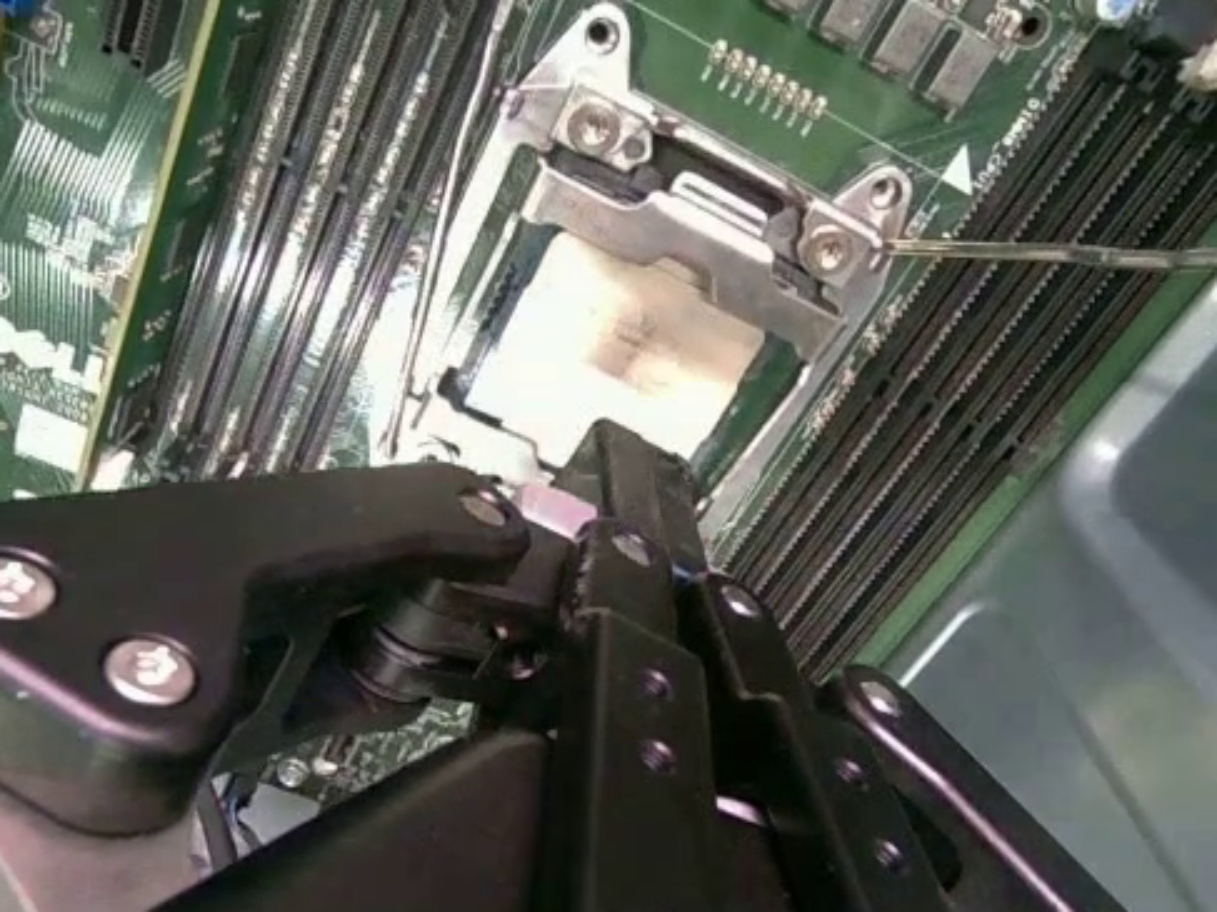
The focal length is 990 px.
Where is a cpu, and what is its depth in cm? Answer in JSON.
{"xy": [608, 346], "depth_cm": 18.4}
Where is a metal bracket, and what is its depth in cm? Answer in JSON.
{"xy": [720, 181], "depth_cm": 17.3}
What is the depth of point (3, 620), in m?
0.07
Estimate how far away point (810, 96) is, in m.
0.17
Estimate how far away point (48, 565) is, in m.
0.07
